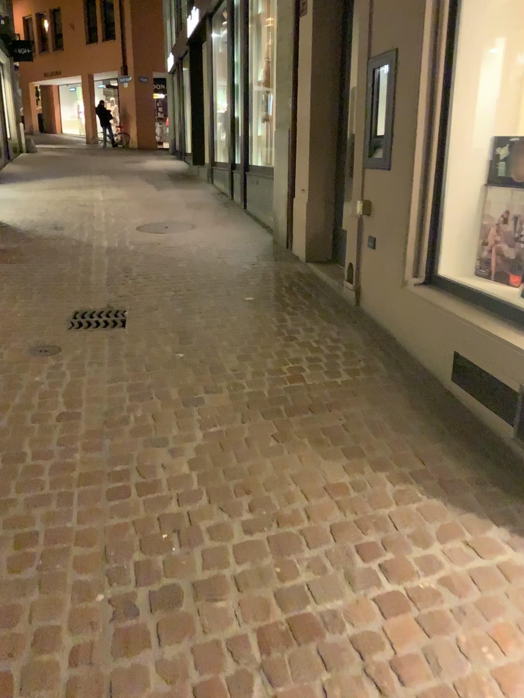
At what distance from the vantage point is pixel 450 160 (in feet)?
10.5

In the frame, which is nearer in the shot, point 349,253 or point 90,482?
point 90,482

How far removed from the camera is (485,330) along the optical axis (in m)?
2.56

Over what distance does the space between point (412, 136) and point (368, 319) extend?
1.19 meters

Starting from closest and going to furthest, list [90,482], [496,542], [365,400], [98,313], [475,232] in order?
[496,542]
[90,482]
[365,400]
[475,232]
[98,313]

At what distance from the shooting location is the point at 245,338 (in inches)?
140

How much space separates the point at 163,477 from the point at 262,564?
61cm

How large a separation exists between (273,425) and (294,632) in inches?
43.6

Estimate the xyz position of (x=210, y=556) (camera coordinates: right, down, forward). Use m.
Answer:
(-0.16, 0.68, 1.83)

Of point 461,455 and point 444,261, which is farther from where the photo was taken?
point 444,261

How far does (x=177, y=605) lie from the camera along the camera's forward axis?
165cm

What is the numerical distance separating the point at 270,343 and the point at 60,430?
1.38 metres

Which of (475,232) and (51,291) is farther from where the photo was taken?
(51,291)

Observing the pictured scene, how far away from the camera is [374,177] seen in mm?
3705

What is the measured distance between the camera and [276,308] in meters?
4.05

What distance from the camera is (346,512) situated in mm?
2010

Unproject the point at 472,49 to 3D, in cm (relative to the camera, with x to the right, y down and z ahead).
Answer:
(110, -153, 302)

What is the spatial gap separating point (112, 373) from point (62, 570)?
1.43 meters

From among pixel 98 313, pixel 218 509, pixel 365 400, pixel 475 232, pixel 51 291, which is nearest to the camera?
pixel 218 509

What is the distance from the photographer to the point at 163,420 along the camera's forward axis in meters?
2.63

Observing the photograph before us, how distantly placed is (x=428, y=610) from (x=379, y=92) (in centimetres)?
300

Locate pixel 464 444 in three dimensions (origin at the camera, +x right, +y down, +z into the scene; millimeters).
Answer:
(843, 428, 2398)

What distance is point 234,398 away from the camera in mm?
2828
